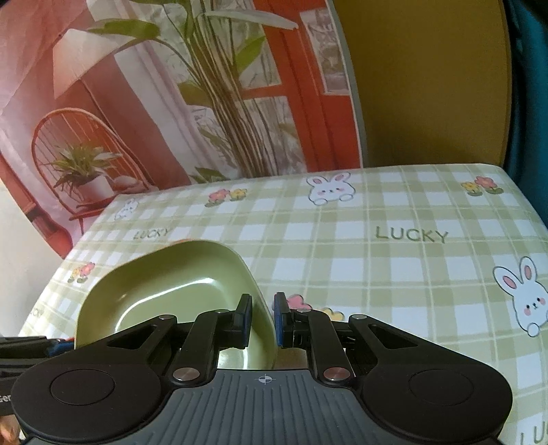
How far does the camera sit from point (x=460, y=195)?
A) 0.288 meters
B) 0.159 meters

A) 0.288 meters

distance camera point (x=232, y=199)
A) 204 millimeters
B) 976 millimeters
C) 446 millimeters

C) 446 millimeters

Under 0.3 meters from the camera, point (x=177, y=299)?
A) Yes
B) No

A) Yes

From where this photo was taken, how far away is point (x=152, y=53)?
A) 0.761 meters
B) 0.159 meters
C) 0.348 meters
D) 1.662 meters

C) 0.348 meters

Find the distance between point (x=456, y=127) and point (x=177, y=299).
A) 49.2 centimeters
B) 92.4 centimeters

A) 49.2 centimeters

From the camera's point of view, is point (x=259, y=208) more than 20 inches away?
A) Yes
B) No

B) No

